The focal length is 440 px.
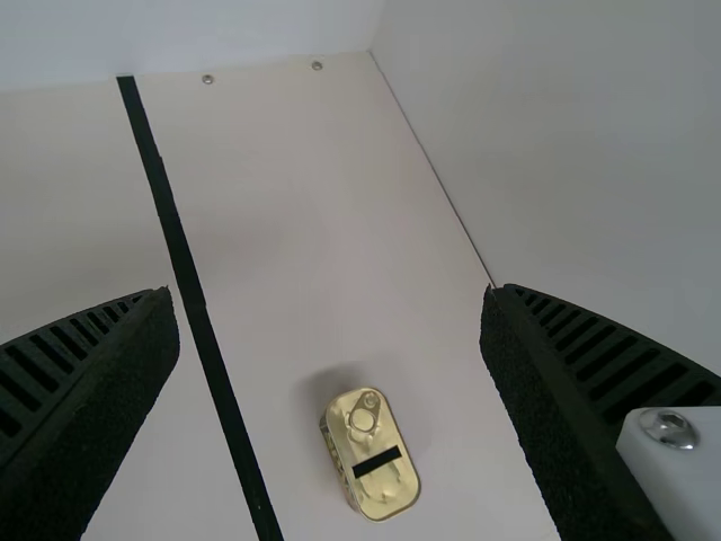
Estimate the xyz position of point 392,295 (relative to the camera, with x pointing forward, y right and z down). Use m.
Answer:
(0.472, 0.033, 0.028)

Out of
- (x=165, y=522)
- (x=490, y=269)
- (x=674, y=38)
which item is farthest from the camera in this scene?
(x=490, y=269)

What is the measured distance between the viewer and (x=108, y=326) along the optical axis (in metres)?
0.094

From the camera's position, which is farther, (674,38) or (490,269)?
(490,269)

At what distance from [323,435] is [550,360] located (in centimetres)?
33.8

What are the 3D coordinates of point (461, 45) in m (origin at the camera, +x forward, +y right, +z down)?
(0.457, 0.104, -0.233)

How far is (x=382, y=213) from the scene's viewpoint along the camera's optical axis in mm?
510

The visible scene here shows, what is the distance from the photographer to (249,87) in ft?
1.760

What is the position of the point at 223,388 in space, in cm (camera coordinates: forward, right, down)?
(39.6, -12.4, 10.6)

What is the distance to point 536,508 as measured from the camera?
41.8 cm

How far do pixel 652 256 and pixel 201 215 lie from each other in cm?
41.1

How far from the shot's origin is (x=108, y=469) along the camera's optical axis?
82 millimetres

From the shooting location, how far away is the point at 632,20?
1.007ft

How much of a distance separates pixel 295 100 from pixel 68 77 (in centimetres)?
24.7

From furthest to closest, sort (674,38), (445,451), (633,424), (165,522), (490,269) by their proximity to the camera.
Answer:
(490,269) > (445,451) > (165,522) > (674,38) > (633,424)

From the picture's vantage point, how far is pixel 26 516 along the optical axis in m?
0.062

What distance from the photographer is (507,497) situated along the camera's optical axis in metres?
0.416

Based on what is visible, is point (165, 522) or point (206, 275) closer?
point (165, 522)

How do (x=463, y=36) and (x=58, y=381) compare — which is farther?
(x=463, y=36)

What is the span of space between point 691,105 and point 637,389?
307 mm

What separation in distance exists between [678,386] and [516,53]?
404 mm

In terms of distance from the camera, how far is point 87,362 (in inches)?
3.26

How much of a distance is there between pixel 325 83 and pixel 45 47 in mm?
299
